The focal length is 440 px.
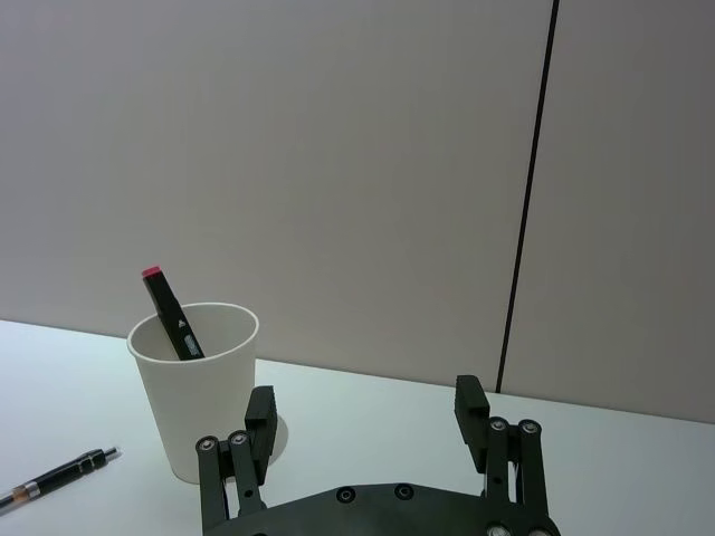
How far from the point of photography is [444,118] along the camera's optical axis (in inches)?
14.05

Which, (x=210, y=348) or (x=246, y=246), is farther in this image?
(x=246, y=246)

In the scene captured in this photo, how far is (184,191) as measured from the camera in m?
0.44

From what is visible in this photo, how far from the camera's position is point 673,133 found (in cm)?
31.9

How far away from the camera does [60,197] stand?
47.5 cm

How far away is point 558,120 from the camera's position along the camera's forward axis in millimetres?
336

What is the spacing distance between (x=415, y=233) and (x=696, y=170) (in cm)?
21.7

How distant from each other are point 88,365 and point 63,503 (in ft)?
0.59

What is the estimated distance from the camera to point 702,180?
324 mm

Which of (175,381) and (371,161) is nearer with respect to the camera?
(175,381)

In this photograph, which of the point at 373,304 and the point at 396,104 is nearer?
the point at 396,104

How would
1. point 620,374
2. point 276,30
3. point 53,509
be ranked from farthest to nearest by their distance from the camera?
point 620,374
point 276,30
point 53,509

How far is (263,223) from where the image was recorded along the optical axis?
0.43 metres

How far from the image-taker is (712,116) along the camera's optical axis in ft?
1.01

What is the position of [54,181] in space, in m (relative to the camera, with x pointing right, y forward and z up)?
(-0.323, 0.469, 0.094)

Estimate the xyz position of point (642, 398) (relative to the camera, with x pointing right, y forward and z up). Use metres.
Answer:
(0.265, 0.401, -0.120)

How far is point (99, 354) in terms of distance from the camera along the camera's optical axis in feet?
1.58

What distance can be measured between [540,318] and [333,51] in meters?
0.29

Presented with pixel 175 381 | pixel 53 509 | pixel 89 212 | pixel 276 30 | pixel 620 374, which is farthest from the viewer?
pixel 89 212

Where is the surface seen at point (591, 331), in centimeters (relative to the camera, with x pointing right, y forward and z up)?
(21.1, 39.0, -5.6)

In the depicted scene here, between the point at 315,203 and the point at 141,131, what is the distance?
0.613 ft

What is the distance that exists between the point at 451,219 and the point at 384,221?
0.196ft

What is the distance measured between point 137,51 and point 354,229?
0.838 feet
